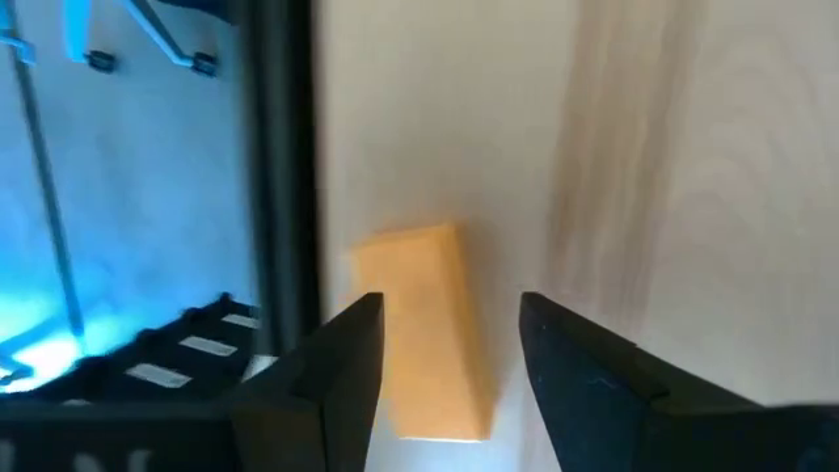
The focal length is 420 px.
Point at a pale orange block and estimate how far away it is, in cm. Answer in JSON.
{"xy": [409, 262], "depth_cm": 11.4}
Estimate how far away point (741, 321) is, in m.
0.10
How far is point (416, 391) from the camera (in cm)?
12.1
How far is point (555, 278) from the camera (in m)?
0.12
